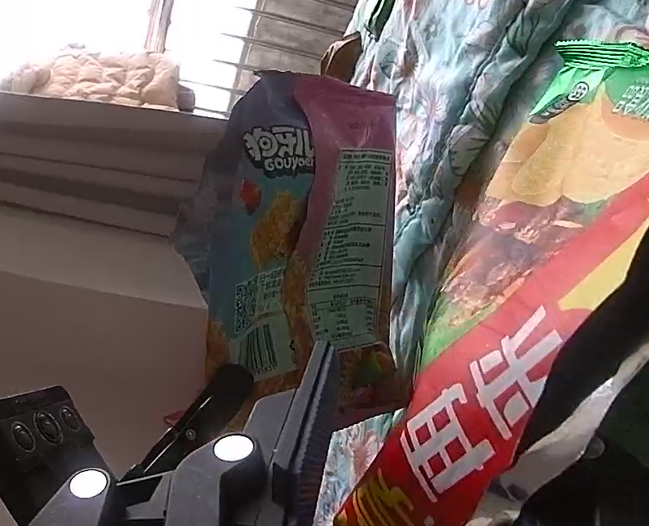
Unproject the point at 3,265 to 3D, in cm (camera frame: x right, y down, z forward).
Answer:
(-101.0, 2.3, 132.3)

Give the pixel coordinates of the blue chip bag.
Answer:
[289,225]

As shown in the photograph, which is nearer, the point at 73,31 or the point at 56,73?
the point at 56,73

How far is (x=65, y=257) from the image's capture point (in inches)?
56.67

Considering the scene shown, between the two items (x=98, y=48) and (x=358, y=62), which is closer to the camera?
(x=358, y=62)

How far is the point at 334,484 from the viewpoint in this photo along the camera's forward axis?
1.308ft

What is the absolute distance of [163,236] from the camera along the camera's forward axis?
1636 mm

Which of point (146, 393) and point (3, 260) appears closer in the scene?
point (3, 260)

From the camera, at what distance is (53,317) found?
4.618ft

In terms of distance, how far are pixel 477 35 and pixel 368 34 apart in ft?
0.84

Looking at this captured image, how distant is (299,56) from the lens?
239.2 cm

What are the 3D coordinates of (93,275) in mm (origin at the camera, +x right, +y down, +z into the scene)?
(-724, 48, 1438)

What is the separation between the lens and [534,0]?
19.3 centimetres

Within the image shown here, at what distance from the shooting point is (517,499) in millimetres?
76

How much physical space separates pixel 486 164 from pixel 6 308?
158.2 centimetres

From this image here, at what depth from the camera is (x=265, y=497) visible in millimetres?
78

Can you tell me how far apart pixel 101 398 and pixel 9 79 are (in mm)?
1448

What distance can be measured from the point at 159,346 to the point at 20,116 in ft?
2.85
